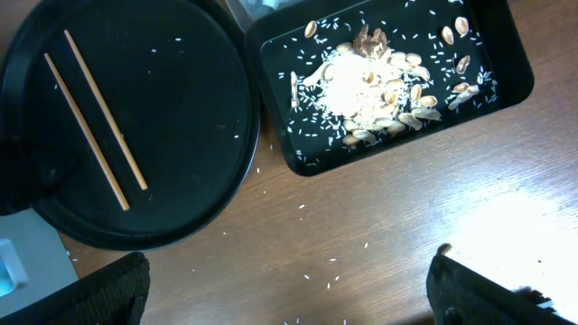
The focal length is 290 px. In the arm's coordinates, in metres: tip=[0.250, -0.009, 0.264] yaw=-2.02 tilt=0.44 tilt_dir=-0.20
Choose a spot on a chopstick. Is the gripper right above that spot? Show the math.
Chopstick: at (77, 113)
Where the gripper would land: (312, 189)
Error right in the picture ≈ -0.322 m
Error up in the picture ≈ 0.097 m
Picture right, in the arm's axes = (cos(yaw), sin(yaw)) = (cos(-2.02), sin(-2.02)) = (-0.434, -0.901)
Picture up, in the arm's axes = (-sin(yaw), cos(yaw)) = (0.901, -0.434)
Move = error right × picture right + error up × picture up = -0.322 × (-0.434, -0.901) + 0.097 × (0.901, -0.434) = (0.227, 0.248) m
Target = tip + move = (0.250, -0.009) + (0.227, 0.248) = (0.477, 0.239) m
Length of the move = √(0.227² + 0.248²) = 0.336 m
Lined up (within 0.02 m)? 0.336 ≥ 0.02, so no
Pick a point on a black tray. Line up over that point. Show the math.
Black tray: at (498, 54)
Where the gripper would land: (312, 189)
Error right in the picture ≈ 0.207 m
Error up in the picture ≈ 0.156 m
Picture right, in the arm's axes = (cos(yaw), sin(yaw)) = (cos(-2.02), sin(-2.02)) = (-0.434, -0.901)
Picture up, in the arm's axes = (-sin(yaw), cos(yaw)) = (0.901, -0.434)
Move = error right × picture right + error up × picture up = 0.207 × (-0.434, -0.901) + 0.156 × (0.901, -0.434) = (0.051, -0.254) m
Target = tip + move = (0.250, -0.009) + (0.051, -0.254) = (0.301, -0.263) m
Length of the move = √(0.051² + (-0.254)²) = 0.259 m
Already lined up (within 0.02 m)? 0.259 ≥ 0.02, so no
